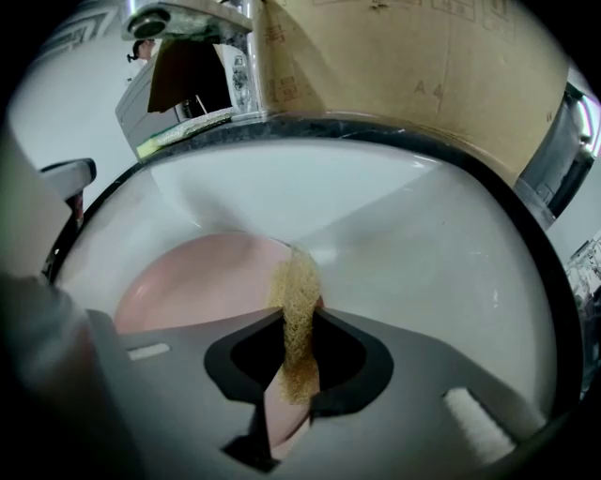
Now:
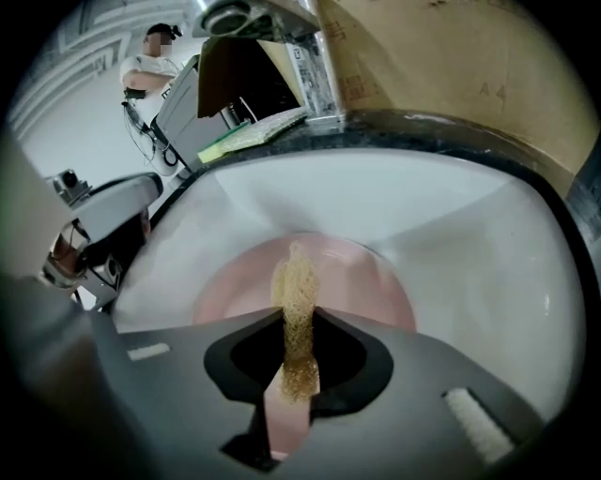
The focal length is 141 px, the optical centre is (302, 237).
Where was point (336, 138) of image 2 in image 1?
[243, 129]
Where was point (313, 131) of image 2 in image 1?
[230, 126]
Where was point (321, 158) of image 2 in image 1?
[235, 152]
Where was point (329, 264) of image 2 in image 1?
[253, 264]
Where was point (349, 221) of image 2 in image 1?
[270, 218]
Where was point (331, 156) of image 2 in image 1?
[243, 149]
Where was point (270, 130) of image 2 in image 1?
[193, 126]
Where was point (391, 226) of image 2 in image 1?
[309, 222]
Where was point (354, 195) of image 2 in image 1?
[269, 189]
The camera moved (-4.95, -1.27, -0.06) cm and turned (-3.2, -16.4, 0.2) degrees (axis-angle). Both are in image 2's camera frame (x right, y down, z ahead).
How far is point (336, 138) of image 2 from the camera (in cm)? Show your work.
In image 1: (243, 129)
Lens distortion: too large to triangulate
Estimated depth ≈ 10.2 cm
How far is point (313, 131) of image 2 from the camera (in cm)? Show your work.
In image 1: (230, 126)
Lens distortion: too large to triangulate
Estimated depth ≈ 11.8 cm
